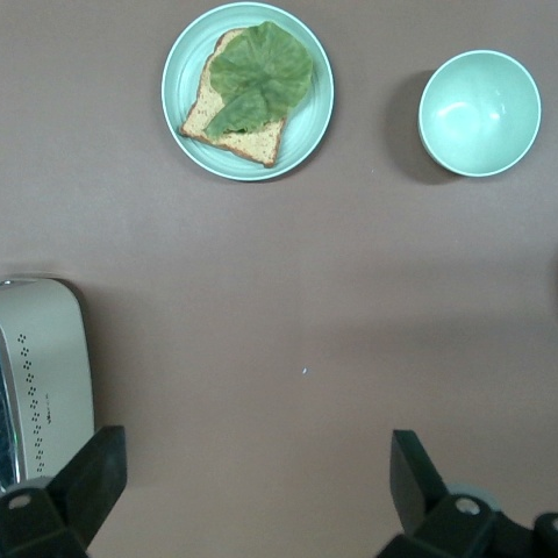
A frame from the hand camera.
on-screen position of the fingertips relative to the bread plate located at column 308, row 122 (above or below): below
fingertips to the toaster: 34cm
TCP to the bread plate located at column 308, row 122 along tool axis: 39cm
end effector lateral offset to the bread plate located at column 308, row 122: right 3cm
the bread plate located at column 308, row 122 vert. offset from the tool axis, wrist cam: up 22cm
